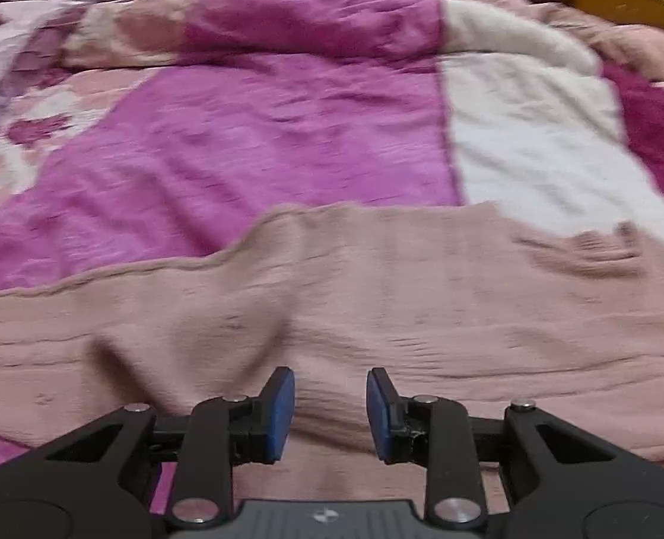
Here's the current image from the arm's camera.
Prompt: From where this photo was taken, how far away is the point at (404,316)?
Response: Approx. 26.5 centimeters

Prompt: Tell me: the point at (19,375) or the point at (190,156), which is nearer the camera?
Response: The point at (19,375)

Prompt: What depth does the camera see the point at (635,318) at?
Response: Approx. 27.0 centimeters

